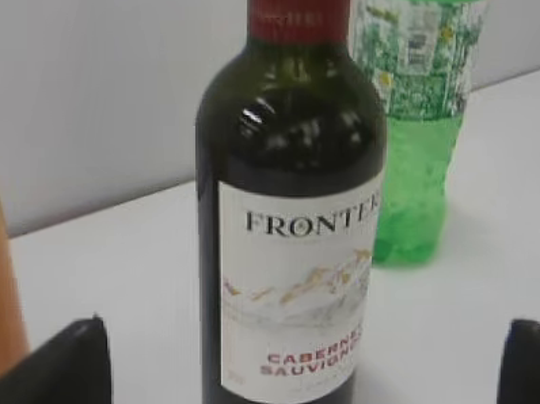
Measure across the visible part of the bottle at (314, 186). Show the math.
Actual size: about 5.5 cm
Edge pixels: (197, 186), (380, 186)
Size in the image = 380 - 197 = 183 px
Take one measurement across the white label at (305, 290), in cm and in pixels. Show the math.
Actual size: about 4.7 cm
Edge pixels: (221, 290), (365, 290)
Size in the image = 365 - 221 = 144 px
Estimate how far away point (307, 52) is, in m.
0.18
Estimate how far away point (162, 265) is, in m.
0.35
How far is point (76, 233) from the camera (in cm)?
37.4
